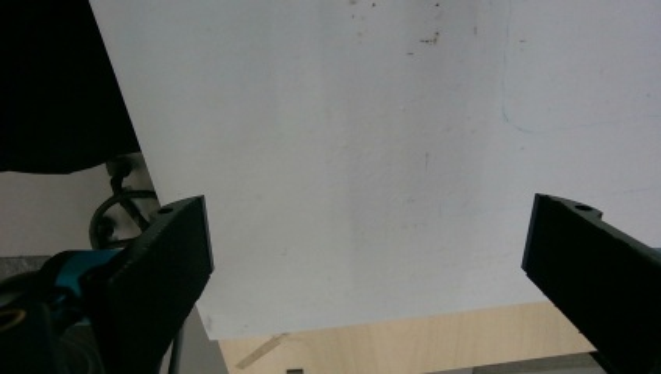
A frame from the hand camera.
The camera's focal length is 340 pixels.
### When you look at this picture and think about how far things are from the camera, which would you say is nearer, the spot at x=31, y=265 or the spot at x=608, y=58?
The spot at x=608, y=58.

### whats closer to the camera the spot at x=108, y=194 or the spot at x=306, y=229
The spot at x=306, y=229.

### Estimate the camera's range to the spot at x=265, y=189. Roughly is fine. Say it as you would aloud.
Three hundred millimetres.

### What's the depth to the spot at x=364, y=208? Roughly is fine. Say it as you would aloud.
Three hundred thirteen millimetres.

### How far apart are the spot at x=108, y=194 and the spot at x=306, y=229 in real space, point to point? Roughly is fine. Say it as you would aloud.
Nine hundred forty-one millimetres.

